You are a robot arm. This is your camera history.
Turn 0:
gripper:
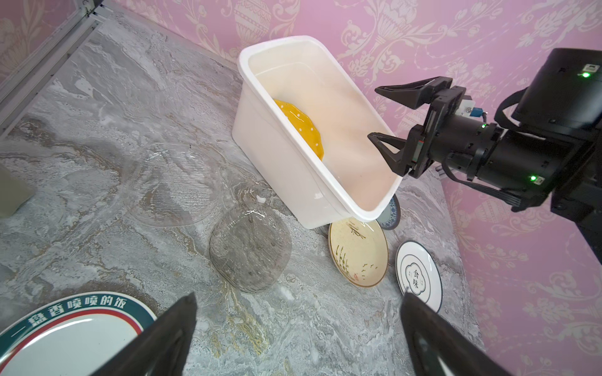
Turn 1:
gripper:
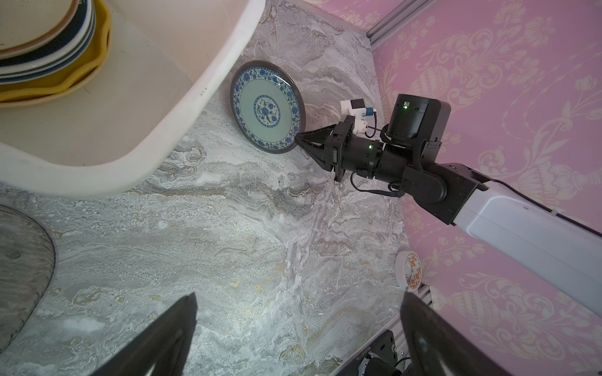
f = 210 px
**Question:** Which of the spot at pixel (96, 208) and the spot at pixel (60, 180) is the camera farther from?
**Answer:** The more distant is the spot at pixel (96, 208).

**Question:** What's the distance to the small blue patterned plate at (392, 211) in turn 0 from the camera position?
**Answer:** It's about 25.0 inches away.

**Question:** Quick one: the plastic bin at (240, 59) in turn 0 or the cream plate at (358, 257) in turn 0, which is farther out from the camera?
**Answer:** The cream plate is further.

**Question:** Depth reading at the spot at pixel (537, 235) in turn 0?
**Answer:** Estimated at 24.6 inches.

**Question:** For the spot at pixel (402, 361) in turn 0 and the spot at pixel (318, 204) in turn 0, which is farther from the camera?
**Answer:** I'd go with the spot at pixel (402, 361) in turn 0.

